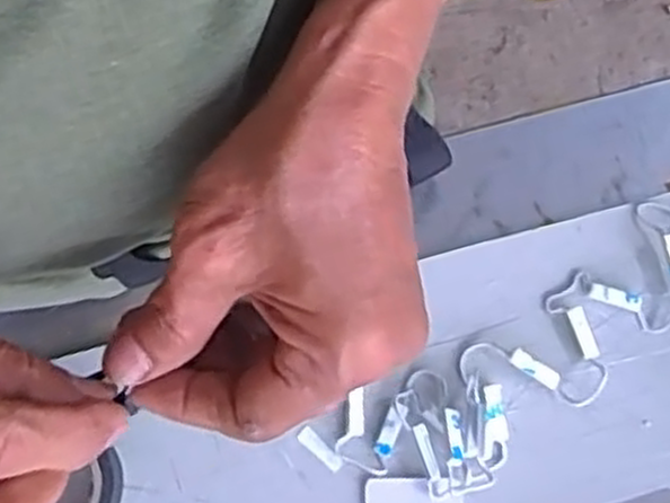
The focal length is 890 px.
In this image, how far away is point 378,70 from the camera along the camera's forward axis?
261 millimetres

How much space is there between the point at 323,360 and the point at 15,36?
12.3 cm

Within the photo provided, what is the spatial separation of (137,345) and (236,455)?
161 mm

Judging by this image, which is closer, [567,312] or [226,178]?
[226,178]

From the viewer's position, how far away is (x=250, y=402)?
0.275m

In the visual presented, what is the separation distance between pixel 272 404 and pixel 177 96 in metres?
0.098

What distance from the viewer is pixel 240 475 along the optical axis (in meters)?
0.433

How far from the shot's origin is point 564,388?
43.7 centimetres

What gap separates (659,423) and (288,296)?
25.9 centimetres

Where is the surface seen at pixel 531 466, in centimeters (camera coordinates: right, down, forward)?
(9.5, 10.3, 43.3)

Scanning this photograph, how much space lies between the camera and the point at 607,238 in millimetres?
456

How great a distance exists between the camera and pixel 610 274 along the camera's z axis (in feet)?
1.478

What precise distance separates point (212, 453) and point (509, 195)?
0.200 m

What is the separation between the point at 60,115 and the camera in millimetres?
263

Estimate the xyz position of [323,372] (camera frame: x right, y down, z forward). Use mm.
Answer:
(-3, 34, 257)

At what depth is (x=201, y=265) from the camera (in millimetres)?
260

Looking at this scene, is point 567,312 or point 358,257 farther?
point 567,312

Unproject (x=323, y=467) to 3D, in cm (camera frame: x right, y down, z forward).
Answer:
(-0.5, 10.3, 43.3)

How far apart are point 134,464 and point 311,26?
256 mm

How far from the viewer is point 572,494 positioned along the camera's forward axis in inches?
17.01
